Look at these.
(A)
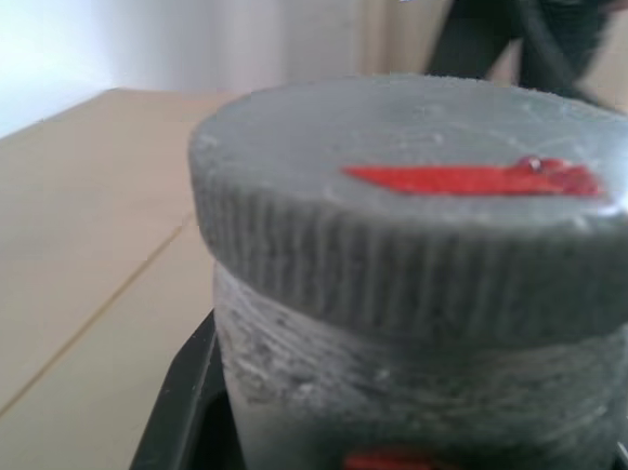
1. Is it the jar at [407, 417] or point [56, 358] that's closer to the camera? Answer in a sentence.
Checking the jar at [407, 417] against point [56, 358], the one with less depth is the jar at [407, 417].
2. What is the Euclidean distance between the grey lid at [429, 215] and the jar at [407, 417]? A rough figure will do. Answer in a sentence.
The direct distance between the grey lid at [429, 215] and the jar at [407, 417] works out to 3 cm.
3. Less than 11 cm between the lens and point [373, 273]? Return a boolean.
true
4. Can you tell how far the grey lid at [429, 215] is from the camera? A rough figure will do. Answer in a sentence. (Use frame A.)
In camera coordinates, the grey lid at [429, 215] has a depth of 5 cm.
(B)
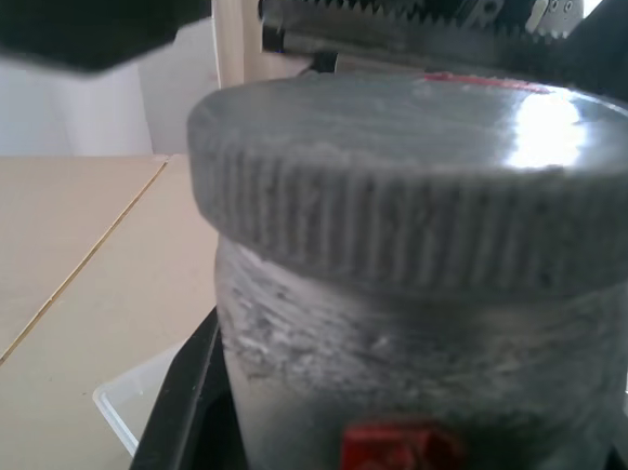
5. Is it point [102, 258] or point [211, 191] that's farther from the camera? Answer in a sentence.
Of point [102, 258] and point [211, 191], the more remote from the camera is point [102, 258].
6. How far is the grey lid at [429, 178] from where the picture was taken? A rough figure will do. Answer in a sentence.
Relative to the camera, the grey lid at [429, 178] sits at a depth of 5 cm.
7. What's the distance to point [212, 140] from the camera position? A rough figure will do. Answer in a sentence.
Relative to the camera, point [212, 140] sits at a depth of 6 cm.
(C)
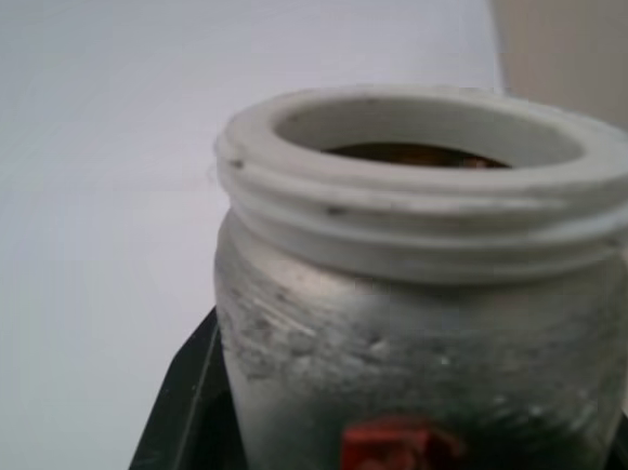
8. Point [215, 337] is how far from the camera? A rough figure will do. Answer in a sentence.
From the look of it, point [215, 337] is 6 cm from the camera.
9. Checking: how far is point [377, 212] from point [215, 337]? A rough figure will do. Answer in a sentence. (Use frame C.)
Measured point to point, point [377, 212] and point [215, 337] are 4 cm apart.
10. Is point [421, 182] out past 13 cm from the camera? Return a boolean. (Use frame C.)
false
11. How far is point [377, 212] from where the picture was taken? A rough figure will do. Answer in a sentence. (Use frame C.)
The depth of point [377, 212] is 8 cm.
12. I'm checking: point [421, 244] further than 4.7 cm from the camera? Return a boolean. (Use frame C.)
true
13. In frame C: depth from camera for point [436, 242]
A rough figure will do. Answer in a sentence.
From where the picture was taken, point [436, 242] is about 8 cm away.
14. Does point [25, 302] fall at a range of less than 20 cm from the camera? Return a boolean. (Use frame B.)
false
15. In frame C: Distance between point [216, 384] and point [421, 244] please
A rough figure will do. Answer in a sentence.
Between point [216, 384] and point [421, 244], the distance is 4 cm.
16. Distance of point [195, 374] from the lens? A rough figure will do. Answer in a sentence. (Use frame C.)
In camera coordinates, point [195, 374] has a depth of 6 cm.
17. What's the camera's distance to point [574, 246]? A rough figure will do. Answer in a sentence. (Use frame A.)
The distance from the camera to point [574, 246] is 5 cm.
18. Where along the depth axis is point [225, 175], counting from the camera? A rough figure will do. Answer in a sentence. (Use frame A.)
Point [225, 175] has a depth from the camera of 6 cm.
